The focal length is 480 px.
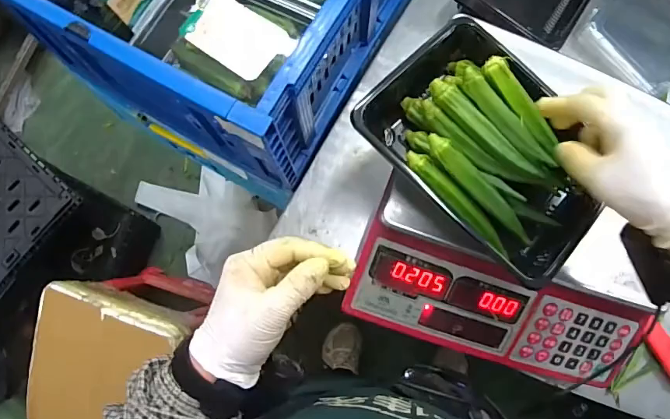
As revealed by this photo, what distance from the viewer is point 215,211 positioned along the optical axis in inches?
51.79

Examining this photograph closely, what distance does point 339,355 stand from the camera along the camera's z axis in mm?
1224

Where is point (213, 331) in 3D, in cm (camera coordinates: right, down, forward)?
(-8.2, 8.2, 30.5)

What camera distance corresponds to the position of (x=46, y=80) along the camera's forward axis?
4.593ft

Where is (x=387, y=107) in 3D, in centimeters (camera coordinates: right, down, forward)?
(4.4, -8.7, 39.9)

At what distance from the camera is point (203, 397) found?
1.020 ft

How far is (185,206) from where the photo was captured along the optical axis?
1328 mm

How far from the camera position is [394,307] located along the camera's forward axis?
1.446 ft

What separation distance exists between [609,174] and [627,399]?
0.368 m

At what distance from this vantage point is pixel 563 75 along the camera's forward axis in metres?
0.411

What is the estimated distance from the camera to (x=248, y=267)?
32.4 cm

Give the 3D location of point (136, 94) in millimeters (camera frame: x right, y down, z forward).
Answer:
(-240, -128, 521)

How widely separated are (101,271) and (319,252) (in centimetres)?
104.8

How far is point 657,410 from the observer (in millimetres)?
453
